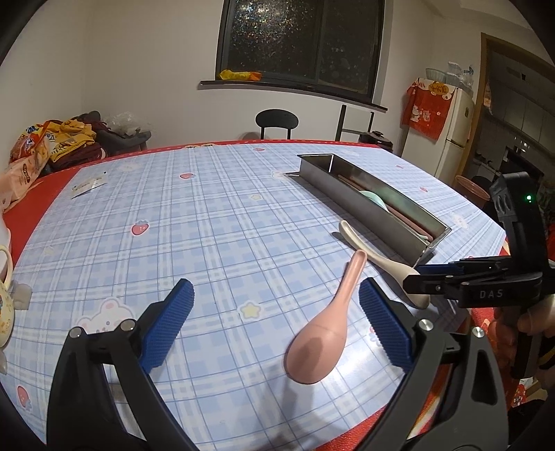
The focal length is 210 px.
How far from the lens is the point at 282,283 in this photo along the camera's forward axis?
196 mm

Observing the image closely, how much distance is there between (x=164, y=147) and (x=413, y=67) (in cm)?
223.7

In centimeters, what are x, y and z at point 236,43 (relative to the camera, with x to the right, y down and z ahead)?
(-25.8, -113.3, 97.9)

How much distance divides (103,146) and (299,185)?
88.4cm

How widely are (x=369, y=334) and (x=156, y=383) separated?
0.175 meters

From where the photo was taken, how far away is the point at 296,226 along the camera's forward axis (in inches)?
10.73

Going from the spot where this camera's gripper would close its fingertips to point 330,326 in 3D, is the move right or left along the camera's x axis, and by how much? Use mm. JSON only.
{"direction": "right", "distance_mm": 39}

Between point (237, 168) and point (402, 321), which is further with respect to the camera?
point (237, 168)

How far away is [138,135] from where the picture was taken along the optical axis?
791 mm

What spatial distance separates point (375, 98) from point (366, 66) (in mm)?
321

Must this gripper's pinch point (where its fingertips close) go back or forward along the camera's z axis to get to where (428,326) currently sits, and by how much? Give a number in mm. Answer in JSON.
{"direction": "back", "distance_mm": 70}

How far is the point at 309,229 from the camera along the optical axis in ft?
0.889

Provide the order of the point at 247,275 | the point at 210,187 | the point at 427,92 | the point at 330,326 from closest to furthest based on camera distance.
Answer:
the point at 330,326 < the point at 247,275 < the point at 210,187 < the point at 427,92

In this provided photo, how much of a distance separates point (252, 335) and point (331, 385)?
0.239ft

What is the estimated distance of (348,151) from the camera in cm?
63.1

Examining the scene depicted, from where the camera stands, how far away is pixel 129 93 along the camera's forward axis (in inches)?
32.09

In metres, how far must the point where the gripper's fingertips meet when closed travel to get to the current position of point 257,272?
0.077

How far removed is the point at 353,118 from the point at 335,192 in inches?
60.53

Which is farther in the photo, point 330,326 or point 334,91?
point 334,91

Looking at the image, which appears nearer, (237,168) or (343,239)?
(343,239)

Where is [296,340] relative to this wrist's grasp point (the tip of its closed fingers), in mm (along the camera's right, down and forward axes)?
(14, 52, 9)

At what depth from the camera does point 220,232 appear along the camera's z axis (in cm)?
24.6

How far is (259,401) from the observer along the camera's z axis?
4.16 inches

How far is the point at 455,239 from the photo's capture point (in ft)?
0.954

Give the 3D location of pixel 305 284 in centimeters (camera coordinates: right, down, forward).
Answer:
(2.7, 5.9, 19.8)

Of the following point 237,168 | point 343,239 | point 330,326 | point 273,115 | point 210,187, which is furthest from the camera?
point 273,115

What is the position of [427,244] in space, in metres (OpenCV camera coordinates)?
(0.173, 0.026, 0.202)
